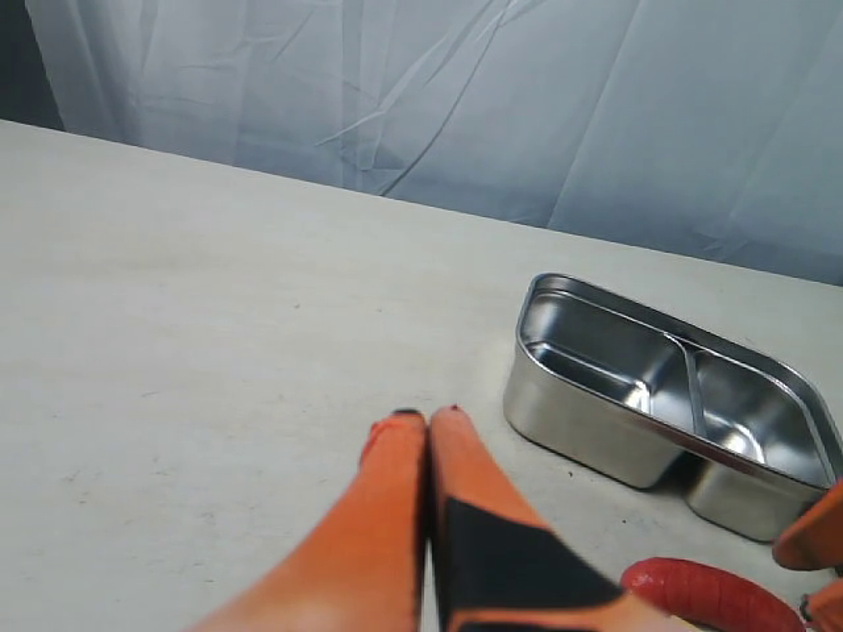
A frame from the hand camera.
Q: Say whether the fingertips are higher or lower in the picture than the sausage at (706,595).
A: The fingertips are higher in the picture.
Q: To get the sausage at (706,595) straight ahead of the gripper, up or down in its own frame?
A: It's down in the gripper's frame.
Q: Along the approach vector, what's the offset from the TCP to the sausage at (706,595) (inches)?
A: Looks like 5.7 inches.
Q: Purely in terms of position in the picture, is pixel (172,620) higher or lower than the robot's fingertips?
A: In the picture, pixel (172,620) appears lower than the robot's fingertips.
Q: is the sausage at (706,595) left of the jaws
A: no
